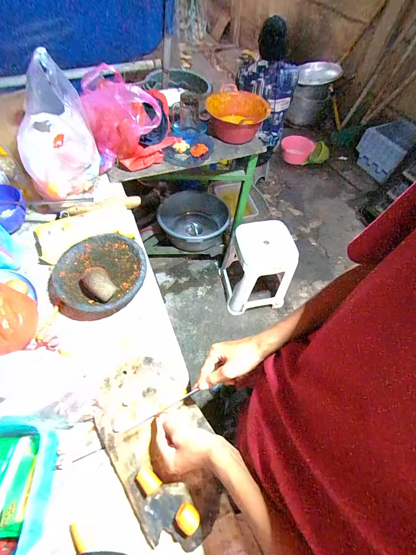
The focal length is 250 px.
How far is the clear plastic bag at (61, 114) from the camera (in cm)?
64.4
